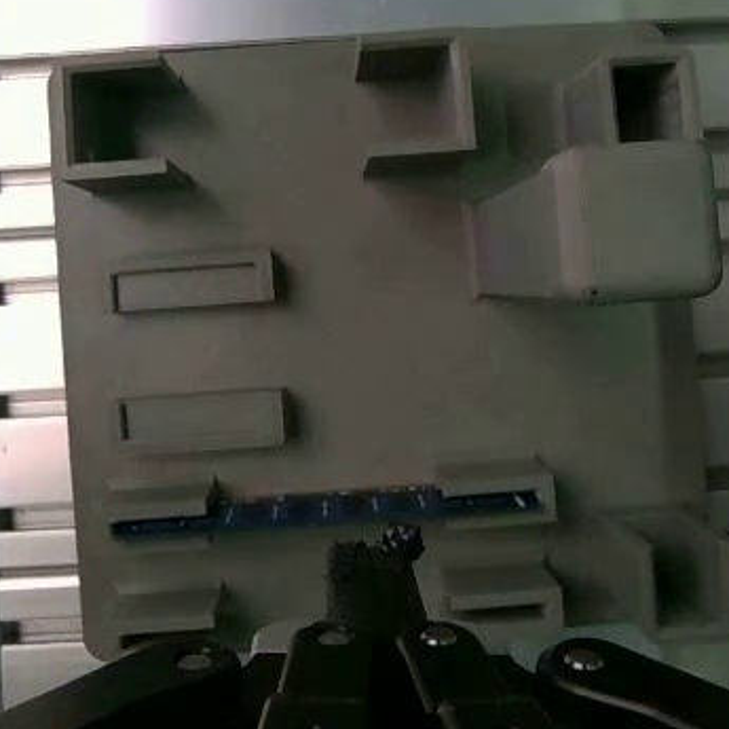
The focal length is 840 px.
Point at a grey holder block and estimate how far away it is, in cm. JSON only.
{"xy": [201, 279], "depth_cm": 27.9}
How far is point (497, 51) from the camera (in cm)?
29.3
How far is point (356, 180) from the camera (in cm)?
28.9
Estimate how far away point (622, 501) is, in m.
0.286
